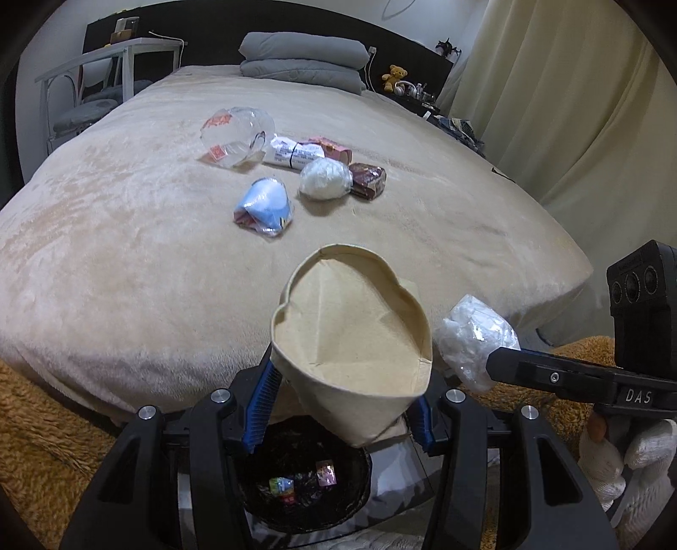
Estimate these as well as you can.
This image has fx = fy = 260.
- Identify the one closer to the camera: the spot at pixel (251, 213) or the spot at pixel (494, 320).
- The spot at pixel (494, 320).
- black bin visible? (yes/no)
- Yes.
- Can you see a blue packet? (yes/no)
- Yes.
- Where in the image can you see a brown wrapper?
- (368, 180)
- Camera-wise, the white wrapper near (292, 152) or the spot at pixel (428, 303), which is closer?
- The spot at pixel (428, 303).
